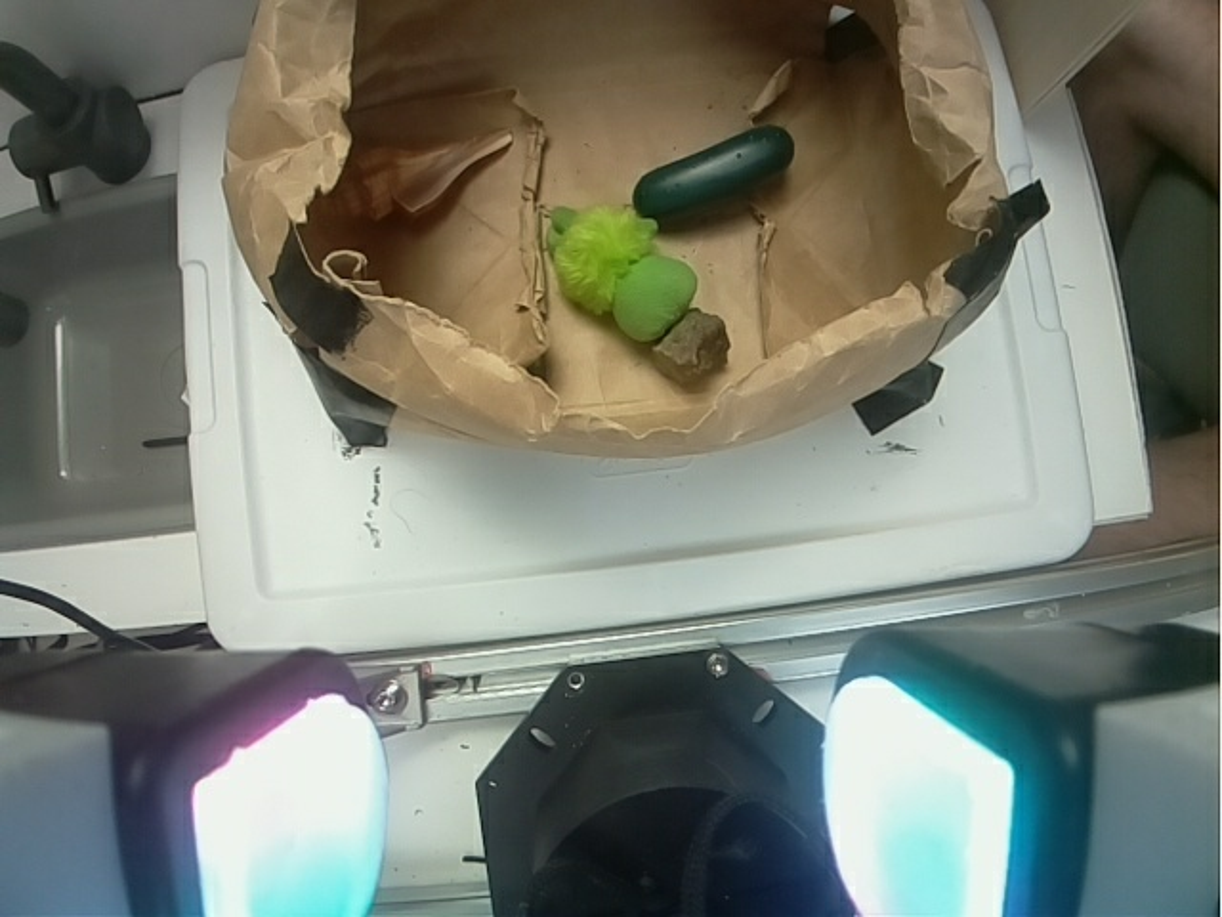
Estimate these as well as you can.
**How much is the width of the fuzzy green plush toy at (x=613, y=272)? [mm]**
The fuzzy green plush toy at (x=613, y=272): about 43mm.

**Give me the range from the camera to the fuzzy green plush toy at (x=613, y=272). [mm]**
It's about 254mm away.

